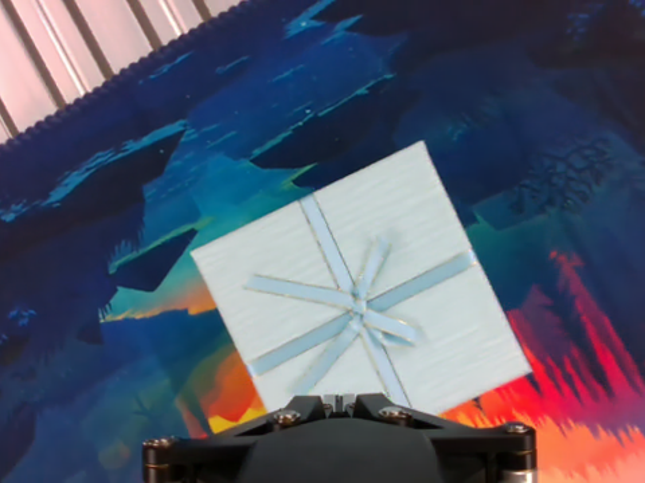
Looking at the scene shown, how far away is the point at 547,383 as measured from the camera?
42.2 centimetres

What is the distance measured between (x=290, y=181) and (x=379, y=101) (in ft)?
0.275

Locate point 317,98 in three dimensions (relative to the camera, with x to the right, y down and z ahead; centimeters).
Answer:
(-0.3, -10.0, 42.7)

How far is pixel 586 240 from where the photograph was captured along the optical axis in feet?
1.375

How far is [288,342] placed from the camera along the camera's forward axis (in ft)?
1.121

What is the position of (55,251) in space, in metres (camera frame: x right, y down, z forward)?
(-0.189, 0.007, 0.439)

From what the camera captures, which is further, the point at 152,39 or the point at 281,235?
the point at 152,39

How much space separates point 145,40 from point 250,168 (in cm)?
11.5

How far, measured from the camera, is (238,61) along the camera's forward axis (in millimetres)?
430

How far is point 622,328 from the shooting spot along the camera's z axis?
0.419m

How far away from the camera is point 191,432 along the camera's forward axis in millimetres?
436

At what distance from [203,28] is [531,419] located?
1.175 feet

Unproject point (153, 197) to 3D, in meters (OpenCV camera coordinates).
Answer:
(-0.119, -0.031, 0.434)

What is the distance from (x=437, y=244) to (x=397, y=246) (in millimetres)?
24

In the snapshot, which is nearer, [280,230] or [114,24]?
[280,230]

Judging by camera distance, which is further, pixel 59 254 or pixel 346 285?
pixel 59 254

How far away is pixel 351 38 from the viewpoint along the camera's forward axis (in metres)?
0.426

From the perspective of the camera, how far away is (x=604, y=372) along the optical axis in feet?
1.378

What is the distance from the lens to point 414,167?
346mm

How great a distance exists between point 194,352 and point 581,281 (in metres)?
0.278

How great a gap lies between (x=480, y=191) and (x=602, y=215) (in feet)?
0.283
